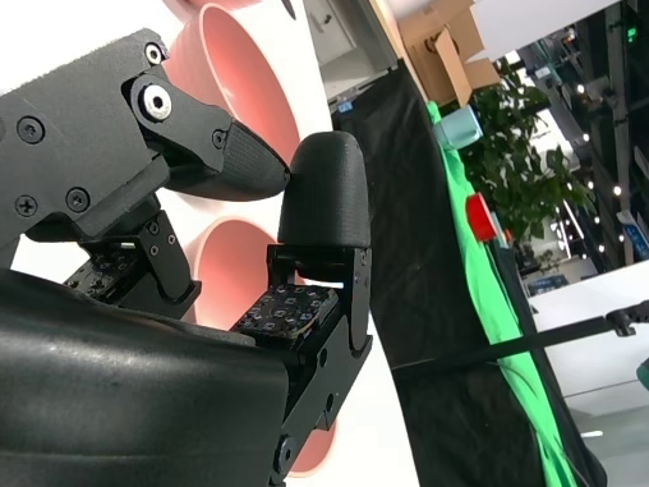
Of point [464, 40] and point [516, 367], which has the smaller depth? Point [516, 367].
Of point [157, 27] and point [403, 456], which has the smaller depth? Point [157, 27].
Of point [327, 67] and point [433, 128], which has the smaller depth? Point [433, 128].
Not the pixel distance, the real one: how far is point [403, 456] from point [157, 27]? 45.5 cm.
